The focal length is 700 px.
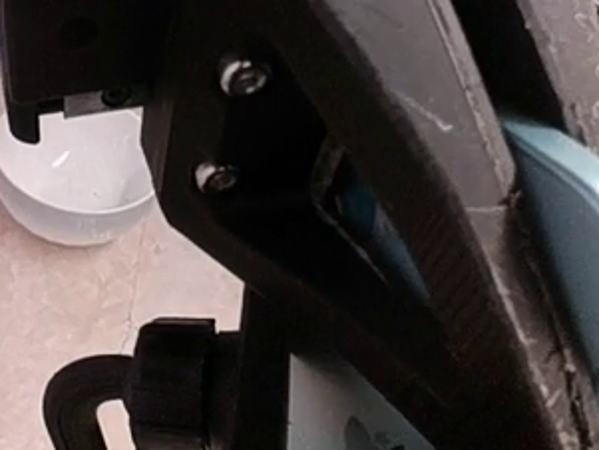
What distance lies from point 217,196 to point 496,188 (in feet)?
0.158

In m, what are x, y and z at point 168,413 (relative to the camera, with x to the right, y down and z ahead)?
(-0.021, 0.030, 0.109)

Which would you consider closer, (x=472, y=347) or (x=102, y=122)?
(x=472, y=347)

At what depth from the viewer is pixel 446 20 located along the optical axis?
0.240 feet

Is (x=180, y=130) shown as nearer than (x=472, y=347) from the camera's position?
No

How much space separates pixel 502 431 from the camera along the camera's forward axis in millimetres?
72

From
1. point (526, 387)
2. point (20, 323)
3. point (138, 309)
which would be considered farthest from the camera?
point (138, 309)

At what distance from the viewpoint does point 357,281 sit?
0.326 feet

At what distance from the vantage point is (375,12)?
0.070 meters

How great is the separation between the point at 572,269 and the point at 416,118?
0.073ft

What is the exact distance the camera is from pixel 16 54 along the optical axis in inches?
3.65

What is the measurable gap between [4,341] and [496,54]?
0.375 metres

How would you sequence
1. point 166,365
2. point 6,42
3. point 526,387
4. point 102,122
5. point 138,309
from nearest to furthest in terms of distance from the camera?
point 526,387
point 6,42
point 166,365
point 138,309
point 102,122

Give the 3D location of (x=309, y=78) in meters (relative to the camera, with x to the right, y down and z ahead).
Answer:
(0.001, -0.016, 0.075)

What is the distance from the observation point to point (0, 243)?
43.6 centimetres

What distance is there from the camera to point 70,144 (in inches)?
18.46

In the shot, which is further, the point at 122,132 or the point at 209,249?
the point at 122,132

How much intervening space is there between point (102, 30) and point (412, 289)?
0.057m

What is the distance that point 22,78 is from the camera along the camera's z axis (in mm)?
96

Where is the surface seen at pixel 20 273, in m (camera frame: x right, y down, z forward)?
(-0.178, 0.034, 0.427)

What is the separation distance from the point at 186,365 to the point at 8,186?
32.8 centimetres

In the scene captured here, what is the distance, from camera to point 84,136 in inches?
18.64

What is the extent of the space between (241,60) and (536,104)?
0.036 m
